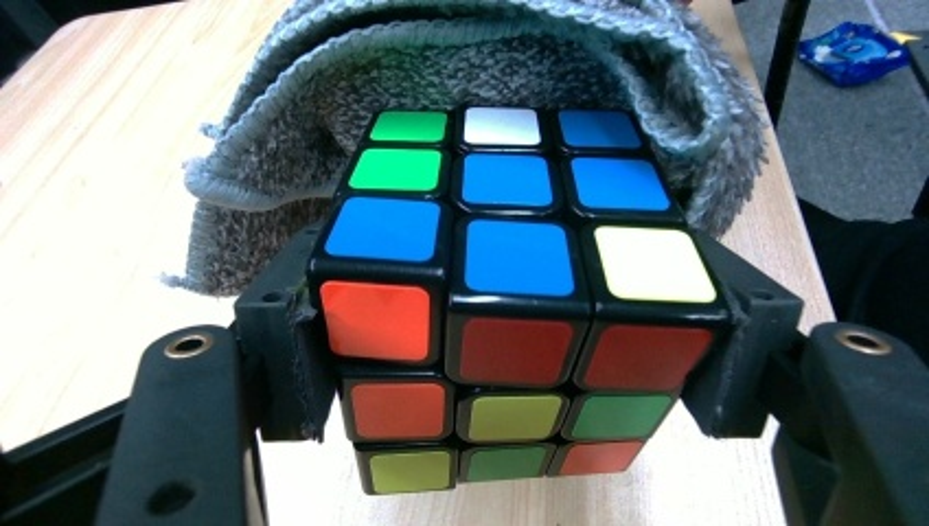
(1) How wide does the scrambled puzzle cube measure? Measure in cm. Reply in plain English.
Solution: To fit around the scrambled puzzle cube, the fingers should spread 6.3 centimetres.
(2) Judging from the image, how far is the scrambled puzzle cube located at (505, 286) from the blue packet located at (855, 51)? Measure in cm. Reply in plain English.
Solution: The 3D distance between the scrambled puzzle cube and the blue packet comes to 149.6 centimetres.
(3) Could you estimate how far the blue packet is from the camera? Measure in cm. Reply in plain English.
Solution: In this image, the depth of the blue packet is roughly 112.9 centimetres.
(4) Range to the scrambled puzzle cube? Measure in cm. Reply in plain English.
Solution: The distance from the camera to the scrambled puzzle cube is 7.2 centimetres.
